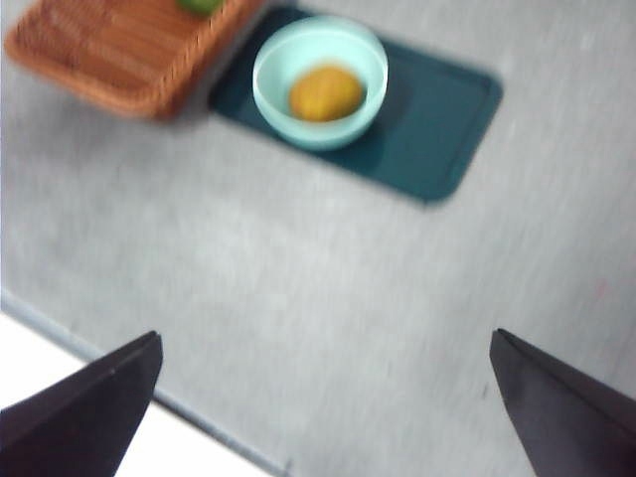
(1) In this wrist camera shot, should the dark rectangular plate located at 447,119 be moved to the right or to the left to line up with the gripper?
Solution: left
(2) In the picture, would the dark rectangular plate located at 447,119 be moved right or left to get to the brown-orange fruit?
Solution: left
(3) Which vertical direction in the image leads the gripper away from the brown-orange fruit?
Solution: down
